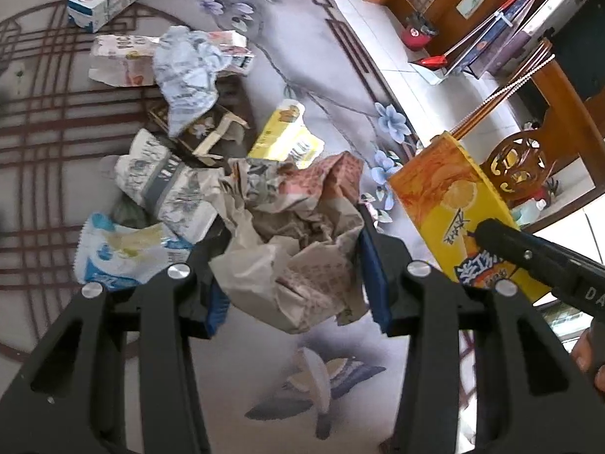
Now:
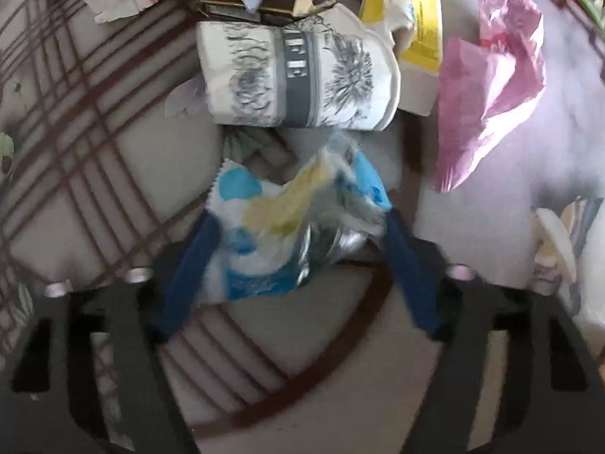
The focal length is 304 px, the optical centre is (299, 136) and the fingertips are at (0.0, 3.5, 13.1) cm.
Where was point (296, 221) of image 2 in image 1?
[140, 251]
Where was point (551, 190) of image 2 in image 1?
[325, 342]
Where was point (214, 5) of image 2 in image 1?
[156, 118]
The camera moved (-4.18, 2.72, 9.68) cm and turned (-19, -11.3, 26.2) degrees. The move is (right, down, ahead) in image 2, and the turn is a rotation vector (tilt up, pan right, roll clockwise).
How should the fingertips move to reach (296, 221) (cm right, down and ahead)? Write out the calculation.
Match in image 1: (140, 251)
Lens distortion: too large to triangulate
Depth by eye ≈ 10.8 cm
Right of the camera = (x − centre x) × depth / focal length = (296 − 299) × 10.8 / 304 = -0.1 cm
Down from the camera = (y − centre y) × depth / focal length = (221 − 136) × 10.8 / 304 = 3.0 cm
From the fingertips = (right, down, depth) − fingertips = (-0.1, 3.0, 10.8) − (0.0, 3.5, 13.1) = (-0.1, -0.5, -2.3) cm
Is that point where the fingertips would close? yes
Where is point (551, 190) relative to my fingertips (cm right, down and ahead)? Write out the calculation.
Match in image 1: (325, 342)
Lens distortion: too large to triangulate
Depth by eye ≈ 14.6 cm
Right of the camera ≈ 16.6 cm
Down from the camera ≈ 3.6 cm
From the fingertips = (right, down, depth) − fingertips = (16.6, 3.6, 14.6) − (0.0, 3.5, 13.1) = (16.6, 0.1, 1.5) cm
Is that point where the fingertips would close? no
